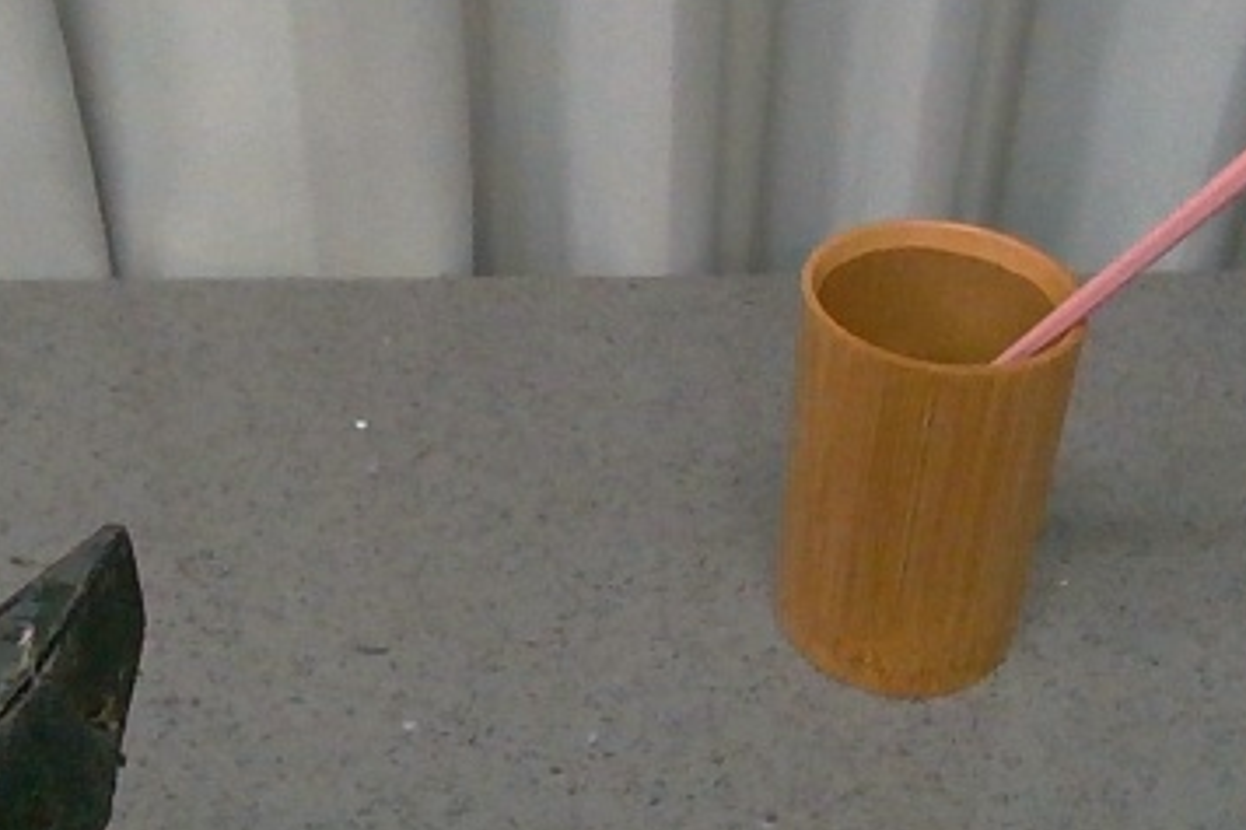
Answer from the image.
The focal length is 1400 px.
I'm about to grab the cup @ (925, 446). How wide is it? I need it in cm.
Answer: roughly 7.5 cm
